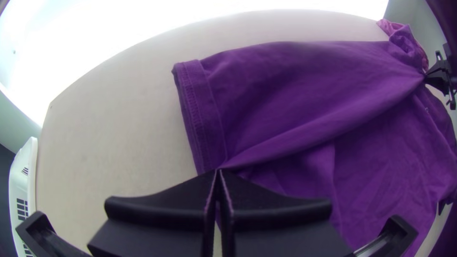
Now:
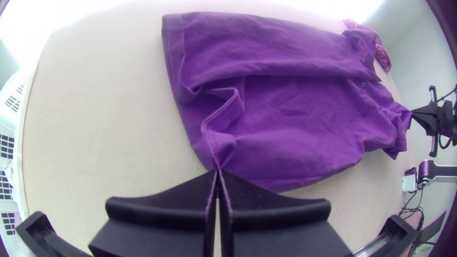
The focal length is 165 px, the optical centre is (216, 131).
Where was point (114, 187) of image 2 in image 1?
out of view
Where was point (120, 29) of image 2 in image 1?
[120, 101]
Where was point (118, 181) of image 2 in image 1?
out of view
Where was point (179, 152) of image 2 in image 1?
out of view
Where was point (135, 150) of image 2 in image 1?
out of view
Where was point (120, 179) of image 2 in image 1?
out of view
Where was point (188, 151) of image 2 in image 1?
out of view
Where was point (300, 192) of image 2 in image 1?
out of view
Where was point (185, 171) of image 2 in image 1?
out of view
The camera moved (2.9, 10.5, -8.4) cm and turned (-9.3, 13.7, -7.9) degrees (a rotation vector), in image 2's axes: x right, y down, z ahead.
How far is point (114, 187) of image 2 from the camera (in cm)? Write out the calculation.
Match in image 1: out of view, so can't triangulate
Estimated depth ≈ 15.3 cm
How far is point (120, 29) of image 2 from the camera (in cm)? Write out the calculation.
Match in image 1: (120, 101)
Lens distortion: too large to triangulate
Estimated depth ≈ 21.2 cm
